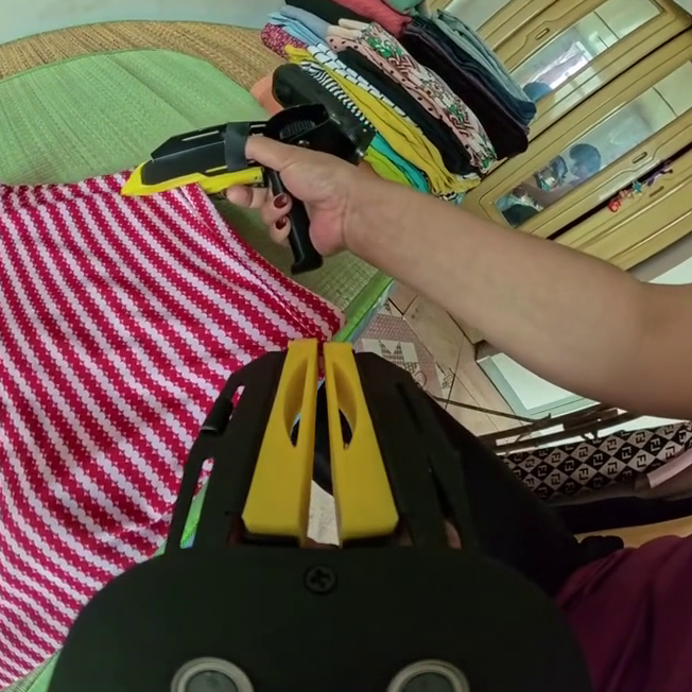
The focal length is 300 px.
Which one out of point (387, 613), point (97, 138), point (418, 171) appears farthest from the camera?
point (418, 171)

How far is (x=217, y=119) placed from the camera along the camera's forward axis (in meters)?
0.495

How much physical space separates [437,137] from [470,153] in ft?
0.251

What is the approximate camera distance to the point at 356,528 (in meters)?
0.062

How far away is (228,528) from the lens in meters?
0.057

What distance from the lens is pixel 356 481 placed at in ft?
0.236

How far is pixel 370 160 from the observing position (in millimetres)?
605

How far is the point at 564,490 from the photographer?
87.7cm

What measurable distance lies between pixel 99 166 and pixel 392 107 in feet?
1.892

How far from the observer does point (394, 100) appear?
1.727 ft

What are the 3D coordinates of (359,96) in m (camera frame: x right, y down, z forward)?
(0.040, -0.540, 0.524)

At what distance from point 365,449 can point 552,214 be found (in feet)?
6.031

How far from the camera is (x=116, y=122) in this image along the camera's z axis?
1.136 feet

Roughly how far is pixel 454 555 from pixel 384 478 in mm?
27

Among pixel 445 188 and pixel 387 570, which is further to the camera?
pixel 445 188

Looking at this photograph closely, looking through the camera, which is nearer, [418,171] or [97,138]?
[97,138]

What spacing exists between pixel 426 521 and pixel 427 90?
0.732 m

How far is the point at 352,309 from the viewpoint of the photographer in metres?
0.477

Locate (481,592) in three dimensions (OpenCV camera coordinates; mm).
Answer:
(27, 47, 43)

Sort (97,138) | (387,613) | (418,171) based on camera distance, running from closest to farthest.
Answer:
(387,613)
(97,138)
(418,171)

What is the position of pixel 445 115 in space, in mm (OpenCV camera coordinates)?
(215, -476, 505)

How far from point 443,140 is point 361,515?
0.701 meters
